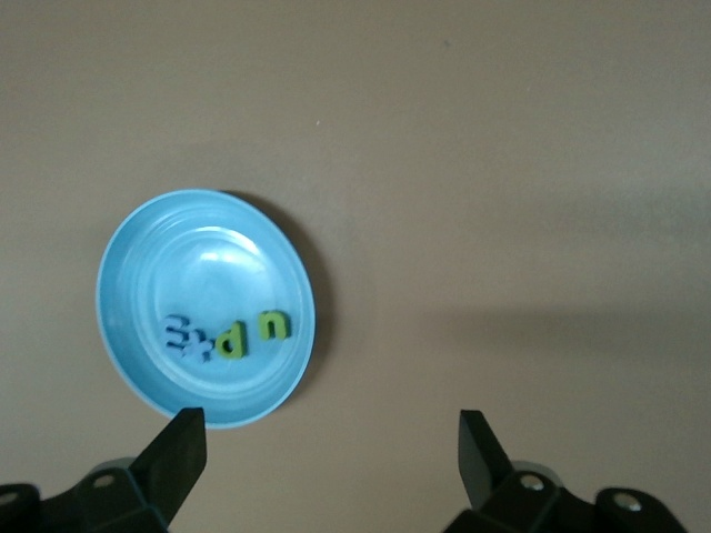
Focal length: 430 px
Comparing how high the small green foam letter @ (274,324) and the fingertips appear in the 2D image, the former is higher.
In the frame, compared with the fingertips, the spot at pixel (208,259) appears higher.
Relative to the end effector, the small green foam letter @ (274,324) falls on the left.
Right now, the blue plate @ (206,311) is 25 centimetres from the gripper tips.
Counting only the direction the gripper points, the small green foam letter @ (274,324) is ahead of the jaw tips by 20 centimetres.
